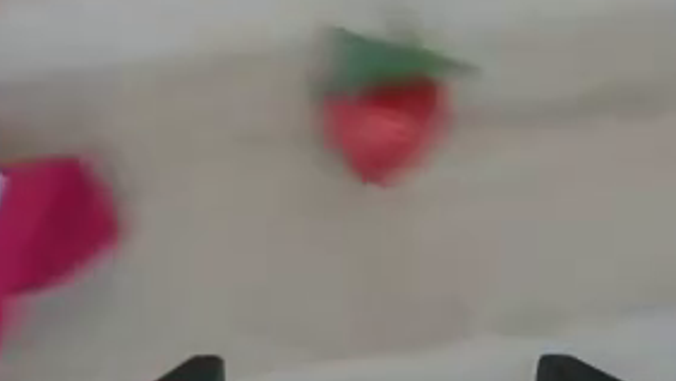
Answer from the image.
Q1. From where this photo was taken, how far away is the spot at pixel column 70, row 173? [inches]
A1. 7.5 inches, roughly.

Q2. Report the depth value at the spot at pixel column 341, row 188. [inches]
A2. I'd say 8.7 inches.

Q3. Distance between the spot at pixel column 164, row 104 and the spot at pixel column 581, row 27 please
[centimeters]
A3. Somewhere around 11.8 centimeters.

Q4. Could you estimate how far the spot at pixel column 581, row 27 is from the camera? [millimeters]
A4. 225 millimeters or so.

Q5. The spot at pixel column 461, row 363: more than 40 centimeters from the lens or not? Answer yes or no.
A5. no

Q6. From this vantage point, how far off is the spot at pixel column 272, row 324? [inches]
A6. 8.9 inches, roughly.

